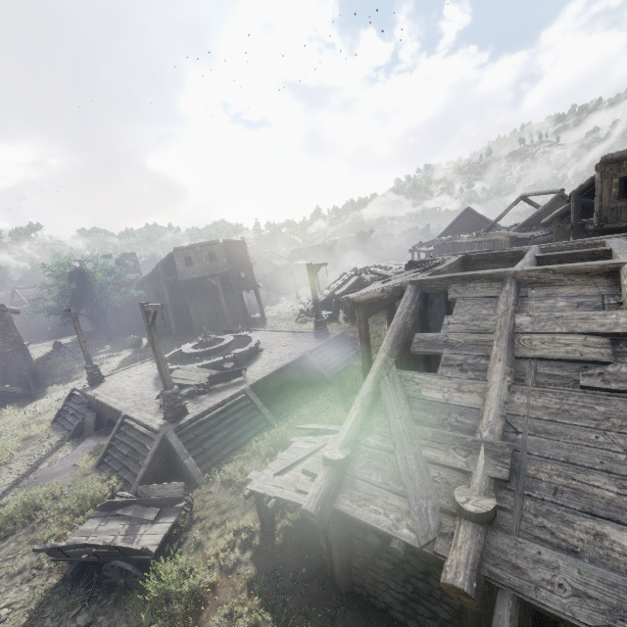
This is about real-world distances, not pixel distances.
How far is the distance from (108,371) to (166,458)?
19840 mm

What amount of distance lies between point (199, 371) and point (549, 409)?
14474 mm

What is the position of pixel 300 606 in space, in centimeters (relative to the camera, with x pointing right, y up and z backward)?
(-28, -615, -657)

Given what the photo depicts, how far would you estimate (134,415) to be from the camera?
13.4 meters

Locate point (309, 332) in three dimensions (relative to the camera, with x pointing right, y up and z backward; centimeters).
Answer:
(-31, -133, -2181)

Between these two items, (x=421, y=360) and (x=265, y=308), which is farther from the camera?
(x=265, y=308)

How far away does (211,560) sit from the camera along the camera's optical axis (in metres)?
7.82

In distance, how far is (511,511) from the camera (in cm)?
443

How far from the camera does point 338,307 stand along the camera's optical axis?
110ft

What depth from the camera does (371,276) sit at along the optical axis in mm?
30141

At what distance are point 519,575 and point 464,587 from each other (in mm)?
686

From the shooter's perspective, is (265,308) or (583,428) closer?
(583,428)

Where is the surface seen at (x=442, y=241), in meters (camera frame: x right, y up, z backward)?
(14.87, 8.31, -36.19)

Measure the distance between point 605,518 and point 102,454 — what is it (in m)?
15.9

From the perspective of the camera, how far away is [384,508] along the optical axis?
5199 mm

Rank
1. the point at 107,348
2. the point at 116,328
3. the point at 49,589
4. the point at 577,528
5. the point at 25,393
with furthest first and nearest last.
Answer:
the point at 116,328 > the point at 107,348 > the point at 25,393 > the point at 49,589 > the point at 577,528

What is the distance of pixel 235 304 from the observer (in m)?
34.6

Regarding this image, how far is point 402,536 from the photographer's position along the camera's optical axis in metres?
4.80

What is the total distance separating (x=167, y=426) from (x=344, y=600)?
8.47 m

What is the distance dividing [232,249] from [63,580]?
96.5 feet

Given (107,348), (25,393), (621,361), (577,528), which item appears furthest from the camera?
(107,348)

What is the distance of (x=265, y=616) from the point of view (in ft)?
21.1

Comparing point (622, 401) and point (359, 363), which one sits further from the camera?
point (359, 363)
